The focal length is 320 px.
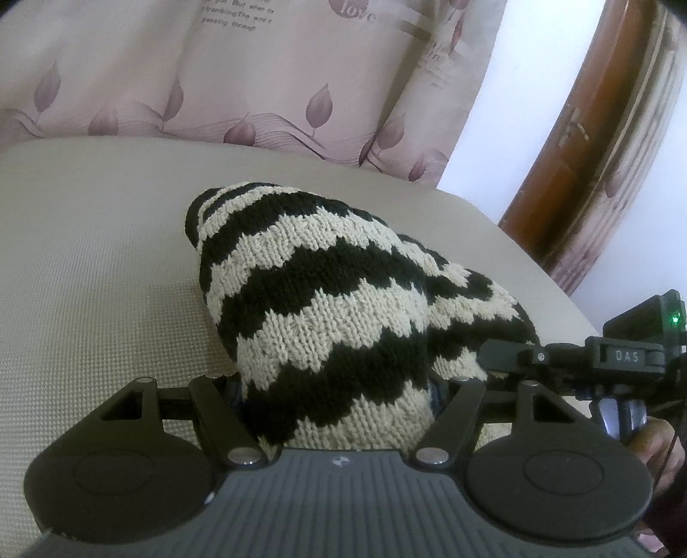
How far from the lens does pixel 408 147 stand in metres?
0.661

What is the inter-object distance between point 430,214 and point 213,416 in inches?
22.69

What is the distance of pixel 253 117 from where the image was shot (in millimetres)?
485

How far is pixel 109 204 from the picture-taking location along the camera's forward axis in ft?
0.880

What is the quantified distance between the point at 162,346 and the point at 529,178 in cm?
117.5

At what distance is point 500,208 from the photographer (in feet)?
3.265

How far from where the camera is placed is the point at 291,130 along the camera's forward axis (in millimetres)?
543

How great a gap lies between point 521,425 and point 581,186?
1.554 m

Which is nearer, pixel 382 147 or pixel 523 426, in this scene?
pixel 523 426

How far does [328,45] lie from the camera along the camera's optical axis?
437 millimetres

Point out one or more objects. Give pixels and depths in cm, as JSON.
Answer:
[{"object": "beige textured counter", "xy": [95, 266], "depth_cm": 20.4}]

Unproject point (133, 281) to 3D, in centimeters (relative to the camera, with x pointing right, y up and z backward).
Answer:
(-16.3, 0.3, -21.1)

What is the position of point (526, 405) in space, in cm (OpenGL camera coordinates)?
(5.3, -3.4, -7.5)

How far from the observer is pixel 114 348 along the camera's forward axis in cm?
17.0

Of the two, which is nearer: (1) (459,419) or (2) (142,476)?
(2) (142,476)

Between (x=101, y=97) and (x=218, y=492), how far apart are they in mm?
562

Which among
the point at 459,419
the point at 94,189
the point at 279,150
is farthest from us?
the point at 279,150

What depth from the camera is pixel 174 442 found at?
0.059m
